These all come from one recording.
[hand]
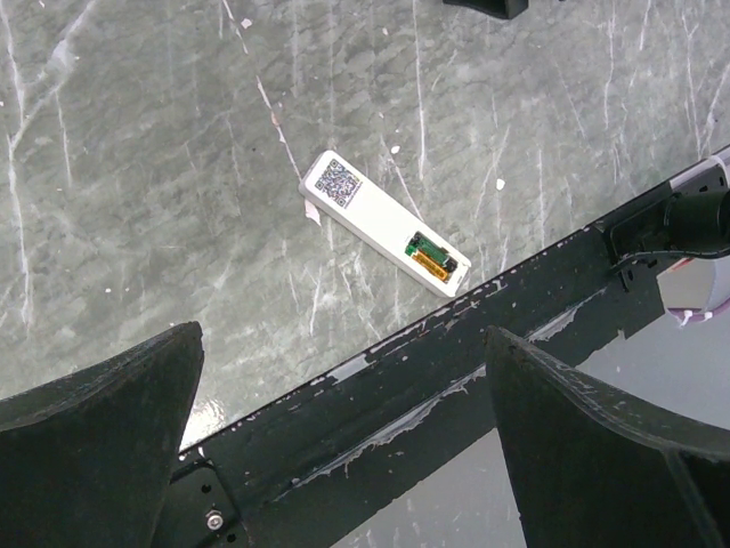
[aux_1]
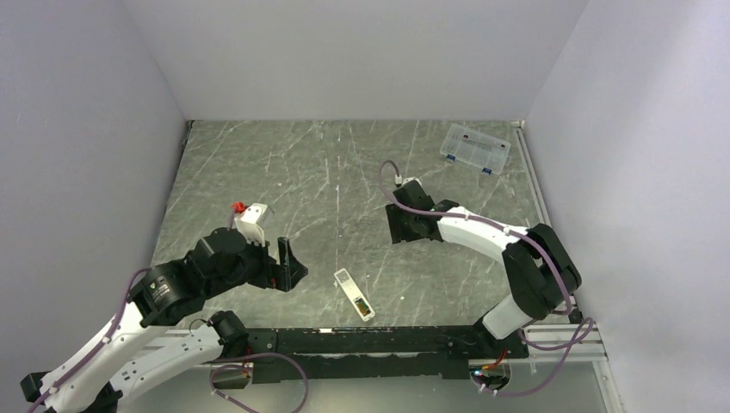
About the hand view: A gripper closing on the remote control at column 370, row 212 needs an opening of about 0.04 metres.
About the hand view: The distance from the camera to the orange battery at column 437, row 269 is 0.39 metres.
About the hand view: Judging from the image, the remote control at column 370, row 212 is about 0.15 metres long.
